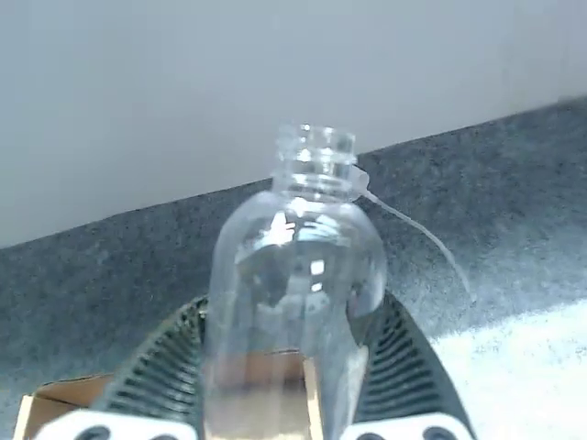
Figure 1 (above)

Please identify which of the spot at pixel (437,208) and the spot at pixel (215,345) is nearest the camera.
That would be the spot at pixel (215,345).
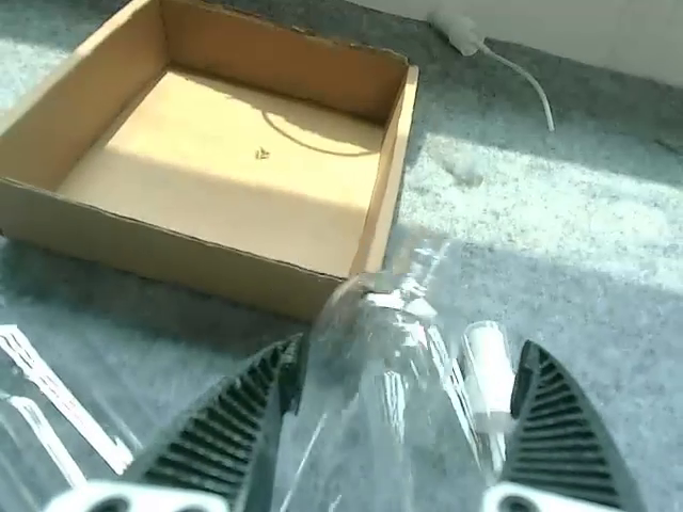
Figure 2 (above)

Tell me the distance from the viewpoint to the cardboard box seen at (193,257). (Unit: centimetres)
Roughly 17.7 centimetres.
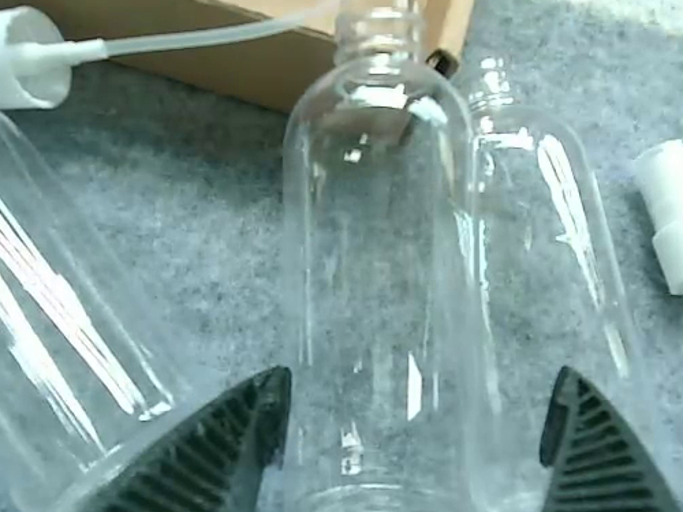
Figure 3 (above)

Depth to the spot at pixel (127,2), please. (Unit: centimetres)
Roughly 16.2 centimetres.
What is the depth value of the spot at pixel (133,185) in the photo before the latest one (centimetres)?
The camera is 22.9 centimetres from the spot at pixel (133,185) in the photo before the latest one.
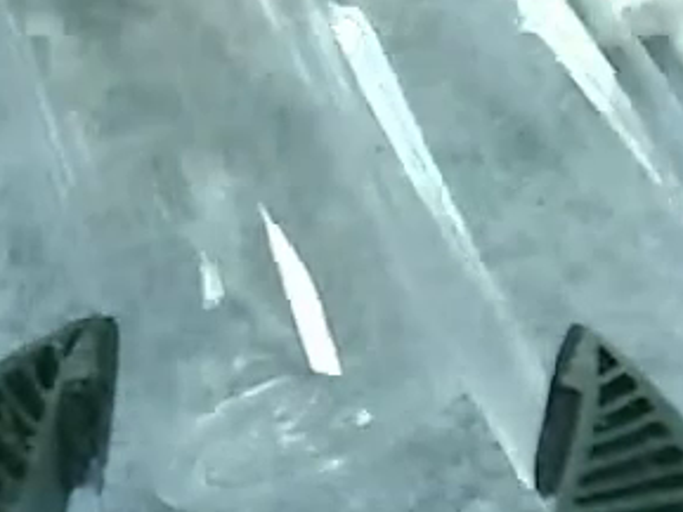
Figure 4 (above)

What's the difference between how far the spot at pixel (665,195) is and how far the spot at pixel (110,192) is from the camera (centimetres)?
2.3 centimetres.
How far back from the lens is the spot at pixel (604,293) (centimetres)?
The spot at pixel (604,293) sits about 17.3 centimetres away.
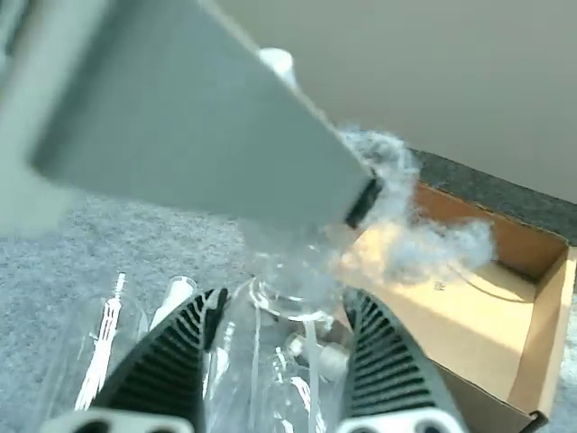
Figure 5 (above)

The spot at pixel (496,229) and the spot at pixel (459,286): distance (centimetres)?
Somewhere around 5.8 centimetres.
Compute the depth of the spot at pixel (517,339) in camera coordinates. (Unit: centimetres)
Estimated at 27.1 centimetres.
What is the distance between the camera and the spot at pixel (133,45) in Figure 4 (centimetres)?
Roughly 16.0 centimetres.
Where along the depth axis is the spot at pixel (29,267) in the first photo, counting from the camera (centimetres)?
Roughly 31.1 centimetres.
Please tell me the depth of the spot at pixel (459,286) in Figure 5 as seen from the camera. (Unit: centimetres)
30.4 centimetres from the camera.
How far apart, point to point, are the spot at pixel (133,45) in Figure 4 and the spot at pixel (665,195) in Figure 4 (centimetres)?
Around 8.8 centimetres.
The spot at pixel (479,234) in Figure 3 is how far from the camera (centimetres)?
About 16.5 centimetres.
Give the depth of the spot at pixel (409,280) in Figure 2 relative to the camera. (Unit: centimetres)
I'd say 23.0 centimetres.
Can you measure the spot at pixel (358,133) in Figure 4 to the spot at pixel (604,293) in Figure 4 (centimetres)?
4.5 centimetres or so.
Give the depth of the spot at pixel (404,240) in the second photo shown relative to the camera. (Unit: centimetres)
It's roughly 24.5 centimetres from the lens.
